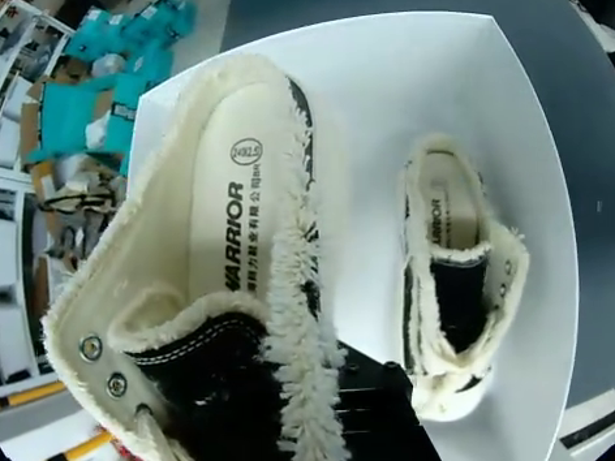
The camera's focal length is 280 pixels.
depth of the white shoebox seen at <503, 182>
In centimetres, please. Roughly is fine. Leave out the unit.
19
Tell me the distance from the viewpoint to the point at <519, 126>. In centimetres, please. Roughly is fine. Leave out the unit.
14
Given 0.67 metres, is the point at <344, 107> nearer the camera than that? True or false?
true
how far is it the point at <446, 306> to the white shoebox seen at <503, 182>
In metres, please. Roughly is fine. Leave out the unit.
0.12
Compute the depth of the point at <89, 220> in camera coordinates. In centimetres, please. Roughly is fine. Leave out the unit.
107
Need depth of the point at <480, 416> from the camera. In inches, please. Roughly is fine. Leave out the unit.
8
